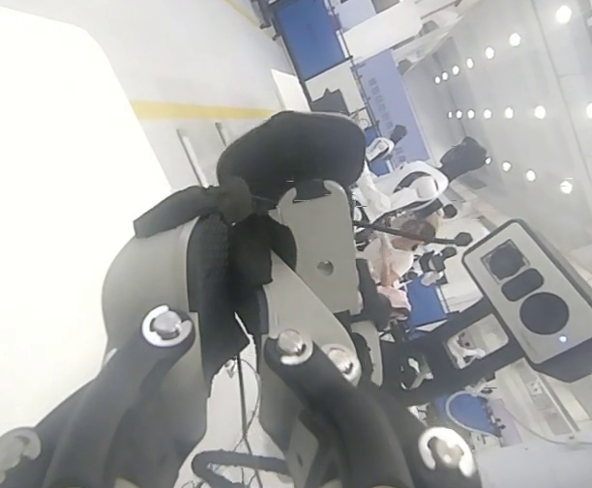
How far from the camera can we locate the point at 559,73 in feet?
20.33

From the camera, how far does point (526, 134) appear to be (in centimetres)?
694.9

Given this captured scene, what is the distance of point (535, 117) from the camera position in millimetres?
6795

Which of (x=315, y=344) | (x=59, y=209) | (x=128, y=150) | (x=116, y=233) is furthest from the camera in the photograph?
(x=128, y=150)

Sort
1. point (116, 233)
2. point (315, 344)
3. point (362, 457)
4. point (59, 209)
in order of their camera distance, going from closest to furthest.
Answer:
point (362, 457) < point (315, 344) < point (59, 209) < point (116, 233)

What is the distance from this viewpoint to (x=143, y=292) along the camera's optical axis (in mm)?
105

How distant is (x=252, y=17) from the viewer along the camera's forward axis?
557.7 cm

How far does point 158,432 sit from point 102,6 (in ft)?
8.49

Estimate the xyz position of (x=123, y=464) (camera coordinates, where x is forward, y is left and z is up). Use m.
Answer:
(0.069, 0.029, -0.037)

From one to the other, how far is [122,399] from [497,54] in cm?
786.7

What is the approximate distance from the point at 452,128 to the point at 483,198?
1217 millimetres

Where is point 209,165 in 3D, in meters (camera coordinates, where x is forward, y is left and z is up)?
(2.671, 0.574, 0.500)

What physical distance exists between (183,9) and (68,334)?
137.44 inches

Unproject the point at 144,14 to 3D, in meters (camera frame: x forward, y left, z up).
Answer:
(2.549, 0.964, 1.434)

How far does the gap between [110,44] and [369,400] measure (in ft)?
7.93

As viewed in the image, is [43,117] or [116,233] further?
[116,233]

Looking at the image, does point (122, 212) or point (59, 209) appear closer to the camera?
point (59, 209)

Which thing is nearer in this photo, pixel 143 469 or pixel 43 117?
pixel 143 469

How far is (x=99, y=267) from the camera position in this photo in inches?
20.10

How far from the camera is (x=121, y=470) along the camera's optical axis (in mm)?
68

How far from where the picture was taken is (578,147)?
6333mm

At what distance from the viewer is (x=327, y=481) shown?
0.08 m

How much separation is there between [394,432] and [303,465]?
0.02m
